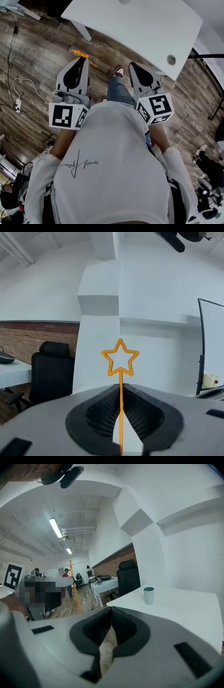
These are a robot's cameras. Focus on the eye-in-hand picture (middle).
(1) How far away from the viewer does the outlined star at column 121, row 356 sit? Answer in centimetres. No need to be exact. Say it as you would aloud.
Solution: One hundred two centimetres
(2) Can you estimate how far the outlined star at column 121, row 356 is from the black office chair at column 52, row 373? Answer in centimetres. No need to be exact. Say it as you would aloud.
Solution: Seventy-six centimetres
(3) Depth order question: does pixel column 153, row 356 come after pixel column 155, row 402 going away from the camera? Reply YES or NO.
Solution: YES
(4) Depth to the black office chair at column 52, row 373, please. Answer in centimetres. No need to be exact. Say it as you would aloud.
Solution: Ninety-one centimetres
